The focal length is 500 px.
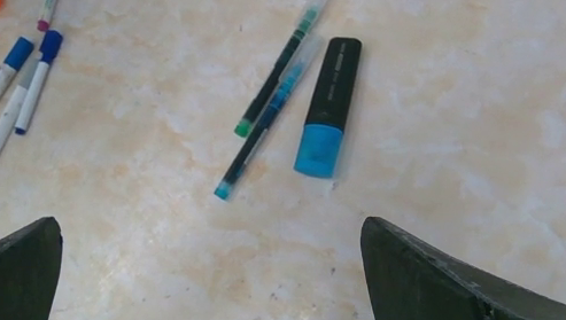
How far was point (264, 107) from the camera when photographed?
36.9cm

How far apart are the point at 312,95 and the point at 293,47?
0.05 m

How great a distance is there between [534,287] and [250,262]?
6.50 inches

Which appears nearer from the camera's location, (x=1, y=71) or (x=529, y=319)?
(x=529, y=319)

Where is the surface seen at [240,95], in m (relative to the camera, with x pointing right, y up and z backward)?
(-0.033, 0.049, -0.382)

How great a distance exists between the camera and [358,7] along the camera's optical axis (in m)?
0.39

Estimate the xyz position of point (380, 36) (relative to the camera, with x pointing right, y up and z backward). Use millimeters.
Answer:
(70, 90, -372)

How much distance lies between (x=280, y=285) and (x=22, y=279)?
0.23 metres

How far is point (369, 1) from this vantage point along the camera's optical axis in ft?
1.27

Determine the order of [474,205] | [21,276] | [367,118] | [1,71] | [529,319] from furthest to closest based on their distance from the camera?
[1,71] > [367,118] > [474,205] > [21,276] > [529,319]

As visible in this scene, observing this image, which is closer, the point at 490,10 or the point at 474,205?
the point at 474,205

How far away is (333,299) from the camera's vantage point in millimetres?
311

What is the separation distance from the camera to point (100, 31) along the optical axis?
44.3cm

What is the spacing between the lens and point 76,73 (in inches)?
16.97

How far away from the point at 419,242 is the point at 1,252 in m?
0.10

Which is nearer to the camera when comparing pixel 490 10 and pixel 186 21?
pixel 490 10

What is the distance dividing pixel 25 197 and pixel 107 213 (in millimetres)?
84

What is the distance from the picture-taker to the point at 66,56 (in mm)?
442

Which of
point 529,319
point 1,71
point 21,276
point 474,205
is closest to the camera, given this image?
point 529,319

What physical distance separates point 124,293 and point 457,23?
0.992ft

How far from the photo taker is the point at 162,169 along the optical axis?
0.37 meters

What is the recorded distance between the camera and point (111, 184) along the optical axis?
1.245ft

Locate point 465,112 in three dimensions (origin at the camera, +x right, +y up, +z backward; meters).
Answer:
(0.117, 0.031, -0.337)
